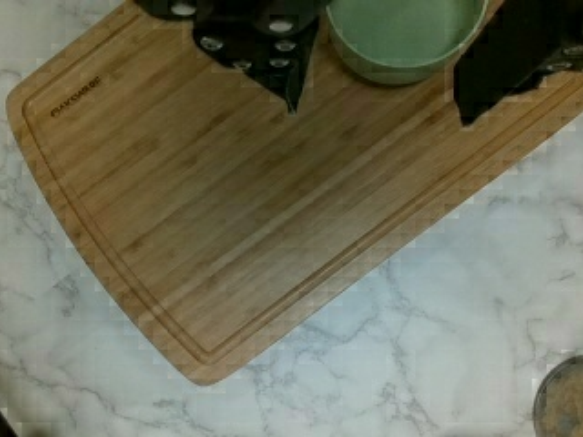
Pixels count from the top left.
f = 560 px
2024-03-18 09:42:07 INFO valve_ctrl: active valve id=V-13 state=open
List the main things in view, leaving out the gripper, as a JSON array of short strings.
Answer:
["wooden cutting board", "green bowl", "white marbled surface", "round brownish object at the right edge"]
Is the green bowl near (403,42) more distant from the camera than 40 inches?
Answer:
no
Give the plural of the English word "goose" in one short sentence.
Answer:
The plural of "goose" is "geese".
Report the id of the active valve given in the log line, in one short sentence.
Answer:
The active valve id is V-13.
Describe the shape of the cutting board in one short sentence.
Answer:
It is roughly rectangular with rounded corners.
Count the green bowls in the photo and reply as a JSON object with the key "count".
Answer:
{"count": 1}
